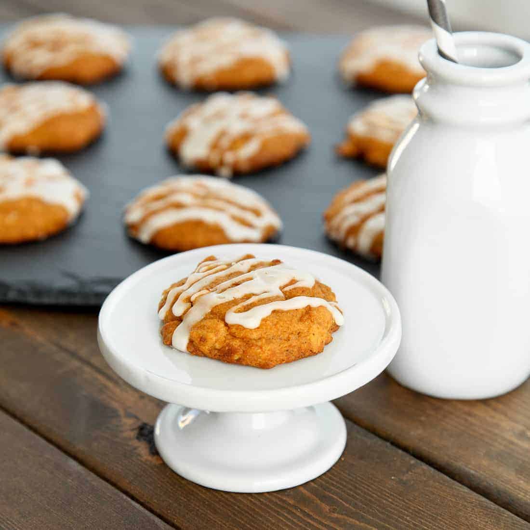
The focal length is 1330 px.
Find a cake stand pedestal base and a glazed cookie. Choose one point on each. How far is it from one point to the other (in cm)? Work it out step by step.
Cake stand pedestal base: pixel (250, 446), depth ≈ 47.3 cm
Glazed cookie: pixel (249, 313), depth ≈ 44.6 cm
Difference in the image plane ≈ 4.9 cm
Depth difference = 47.3 - 44.6 = 2.7 cm
Distance = √(difference in the image plane² + depth difference²) = √(4.9² + 2.7²) = 5.6 cm
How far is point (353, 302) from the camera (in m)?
0.477
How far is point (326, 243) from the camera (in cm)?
62.6
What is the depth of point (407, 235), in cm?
49.3
